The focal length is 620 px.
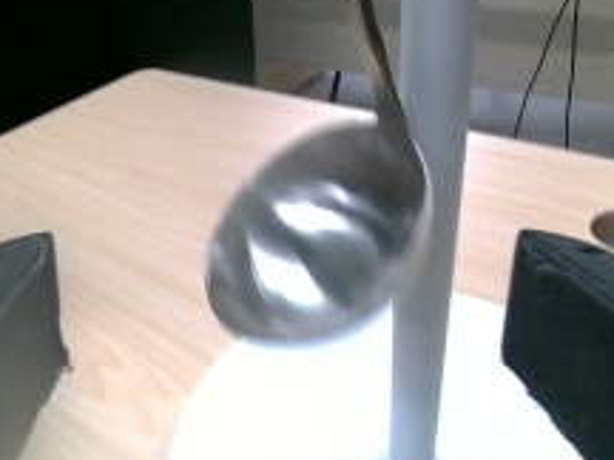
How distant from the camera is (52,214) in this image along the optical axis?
18.44 inches

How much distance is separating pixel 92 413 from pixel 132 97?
0.434 meters

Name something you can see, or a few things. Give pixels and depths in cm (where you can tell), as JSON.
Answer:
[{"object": "blurred bowl", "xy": [319, 237], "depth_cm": 17.1}, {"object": "pole", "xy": [433, 174]}]

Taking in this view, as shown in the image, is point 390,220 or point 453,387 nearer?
point 390,220

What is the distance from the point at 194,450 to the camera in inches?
10.61

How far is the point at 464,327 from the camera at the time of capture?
0.324 meters

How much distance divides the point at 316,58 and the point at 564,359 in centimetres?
172.5

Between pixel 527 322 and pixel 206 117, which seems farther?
pixel 206 117

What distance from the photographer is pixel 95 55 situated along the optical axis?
155.1 centimetres

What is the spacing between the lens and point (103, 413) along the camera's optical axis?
0.303m

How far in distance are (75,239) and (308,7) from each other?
1387 mm

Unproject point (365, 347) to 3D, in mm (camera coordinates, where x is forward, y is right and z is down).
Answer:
(317, 28, 59)

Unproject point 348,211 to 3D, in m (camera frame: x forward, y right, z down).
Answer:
(0.171, 0.011, -0.005)

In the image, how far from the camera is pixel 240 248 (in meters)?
0.179

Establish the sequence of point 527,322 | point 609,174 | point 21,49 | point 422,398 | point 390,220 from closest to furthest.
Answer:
point 527,322
point 390,220
point 422,398
point 609,174
point 21,49

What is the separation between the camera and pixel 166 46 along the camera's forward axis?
59.06 inches

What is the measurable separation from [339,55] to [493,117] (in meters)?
0.508

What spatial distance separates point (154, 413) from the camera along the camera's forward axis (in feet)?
0.989
